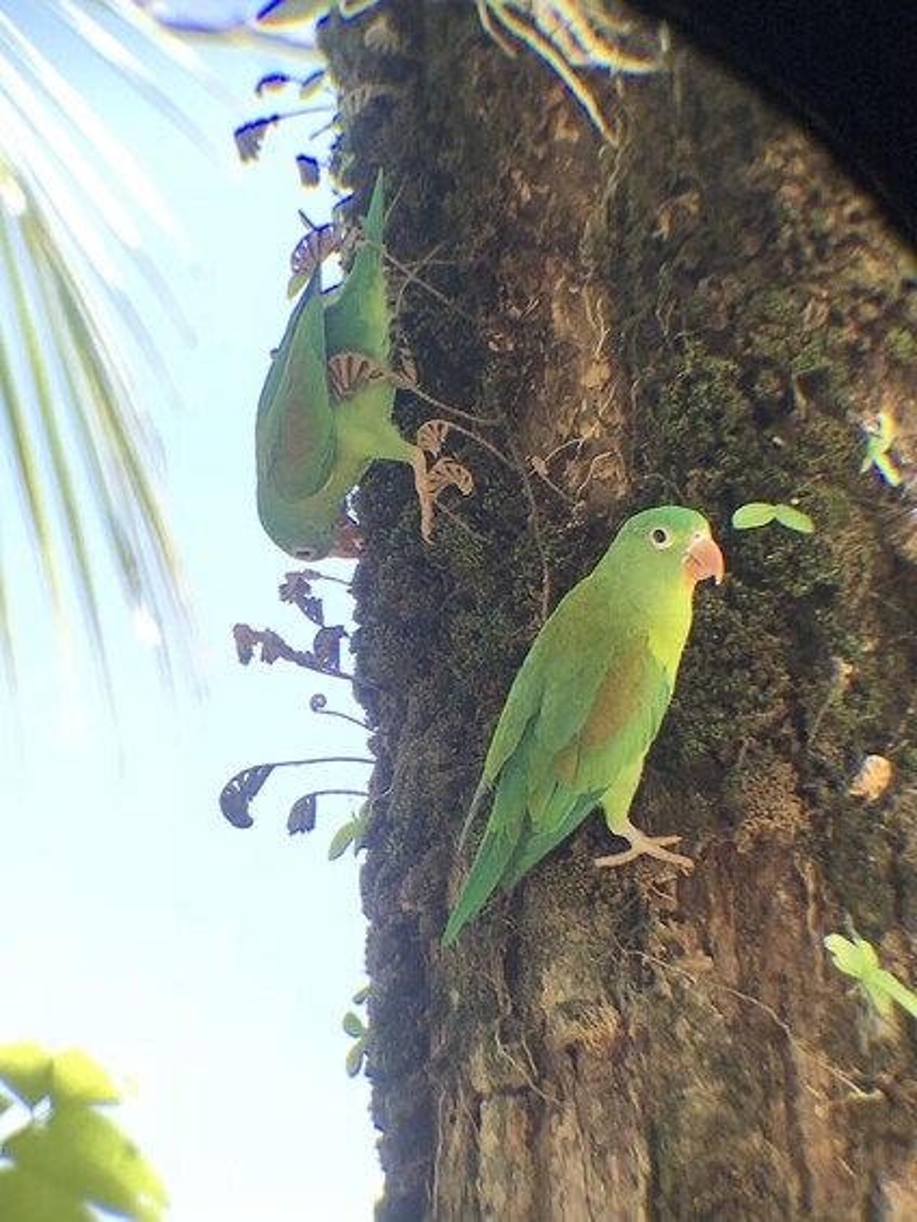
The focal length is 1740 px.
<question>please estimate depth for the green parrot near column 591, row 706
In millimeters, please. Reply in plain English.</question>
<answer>The green parrot near column 591, row 706 is at a depth of 596 millimeters.</answer>
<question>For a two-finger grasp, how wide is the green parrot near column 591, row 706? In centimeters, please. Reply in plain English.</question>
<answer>The green parrot near column 591, row 706 has a width of 5.0 centimeters.</answer>
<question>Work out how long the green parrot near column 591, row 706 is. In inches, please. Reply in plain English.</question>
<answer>The physical length of the green parrot near column 591, row 706 comes to roughly 6.7 inches.</answer>
